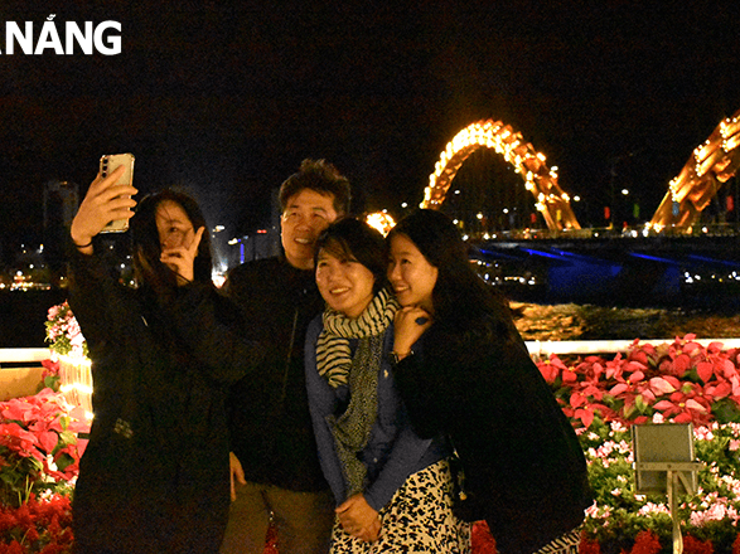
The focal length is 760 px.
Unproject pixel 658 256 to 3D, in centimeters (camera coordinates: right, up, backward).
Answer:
(1307, 94, -3466)

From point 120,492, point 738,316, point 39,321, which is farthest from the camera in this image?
point 39,321

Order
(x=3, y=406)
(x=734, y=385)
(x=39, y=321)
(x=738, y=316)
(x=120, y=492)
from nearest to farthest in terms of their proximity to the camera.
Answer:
(x=120, y=492), (x=3, y=406), (x=734, y=385), (x=738, y=316), (x=39, y=321)

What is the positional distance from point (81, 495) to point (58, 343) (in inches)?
147

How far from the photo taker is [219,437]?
2405 millimetres

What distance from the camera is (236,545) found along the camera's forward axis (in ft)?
9.25

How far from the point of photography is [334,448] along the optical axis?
2.55 m

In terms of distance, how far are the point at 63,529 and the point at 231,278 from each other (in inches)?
68.6

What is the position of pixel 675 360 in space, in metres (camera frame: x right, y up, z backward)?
(2.24, -0.61, -5.61)

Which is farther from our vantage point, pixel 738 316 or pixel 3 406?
pixel 738 316

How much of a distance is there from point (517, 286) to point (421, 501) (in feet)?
167

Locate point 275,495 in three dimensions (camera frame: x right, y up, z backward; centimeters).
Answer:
(-34, -80, -276)

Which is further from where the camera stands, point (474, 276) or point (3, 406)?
point (3, 406)

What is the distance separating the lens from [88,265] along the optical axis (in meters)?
2.22

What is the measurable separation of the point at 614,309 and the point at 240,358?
119ft

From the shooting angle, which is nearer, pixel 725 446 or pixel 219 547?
pixel 219 547

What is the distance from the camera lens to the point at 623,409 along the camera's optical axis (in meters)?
5.21

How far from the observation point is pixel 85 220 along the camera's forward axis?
2.19 m

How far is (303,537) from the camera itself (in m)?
2.79

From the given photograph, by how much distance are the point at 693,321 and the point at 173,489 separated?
30.3 meters

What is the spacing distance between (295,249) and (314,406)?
69 centimetres

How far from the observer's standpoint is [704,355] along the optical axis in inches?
226

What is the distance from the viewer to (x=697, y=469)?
269 cm
